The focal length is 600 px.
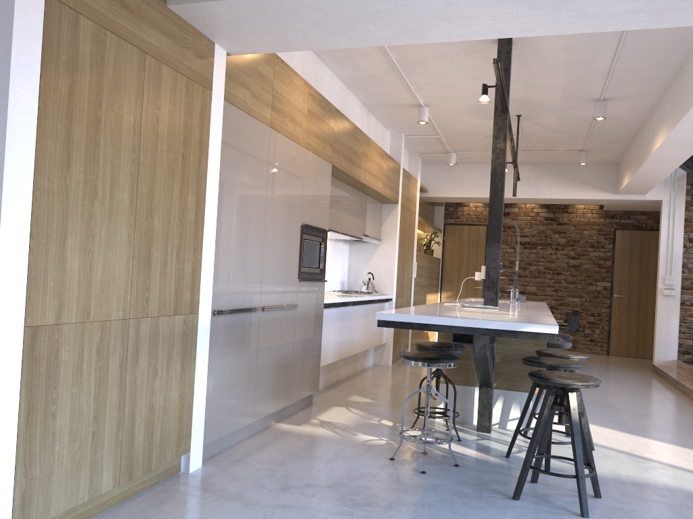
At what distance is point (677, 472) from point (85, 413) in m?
3.34

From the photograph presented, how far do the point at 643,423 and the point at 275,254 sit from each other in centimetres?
335

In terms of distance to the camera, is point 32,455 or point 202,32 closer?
point 32,455

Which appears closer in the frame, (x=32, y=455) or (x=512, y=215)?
(x=32, y=455)

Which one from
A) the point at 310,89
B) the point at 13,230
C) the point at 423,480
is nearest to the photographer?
the point at 13,230

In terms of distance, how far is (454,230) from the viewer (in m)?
10.8

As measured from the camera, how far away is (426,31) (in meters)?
2.85

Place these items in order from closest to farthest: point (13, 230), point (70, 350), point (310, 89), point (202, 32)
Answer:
point (13, 230) < point (70, 350) < point (202, 32) < point (310, 89)

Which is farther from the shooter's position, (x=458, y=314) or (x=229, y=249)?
(x=229, y=249)

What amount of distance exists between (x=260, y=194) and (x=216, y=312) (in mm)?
862

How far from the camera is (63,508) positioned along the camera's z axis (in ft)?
7.49

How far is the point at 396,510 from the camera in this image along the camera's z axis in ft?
9.10

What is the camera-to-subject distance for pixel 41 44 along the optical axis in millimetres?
2069

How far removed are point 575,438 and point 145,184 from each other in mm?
2351

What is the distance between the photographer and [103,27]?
236 centimetres

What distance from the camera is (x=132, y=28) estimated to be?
99.0 inches

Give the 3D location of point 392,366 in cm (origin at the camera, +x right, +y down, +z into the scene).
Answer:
(56, 120, 732)

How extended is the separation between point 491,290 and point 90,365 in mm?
2848

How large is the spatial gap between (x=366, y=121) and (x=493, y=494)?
4.34 m

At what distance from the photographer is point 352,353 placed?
600cm

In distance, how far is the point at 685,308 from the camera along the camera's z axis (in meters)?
8.09

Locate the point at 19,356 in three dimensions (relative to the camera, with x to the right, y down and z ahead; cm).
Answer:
(-112, 30, 205)

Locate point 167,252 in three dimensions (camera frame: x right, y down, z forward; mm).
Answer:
(-846, -77, 2835)
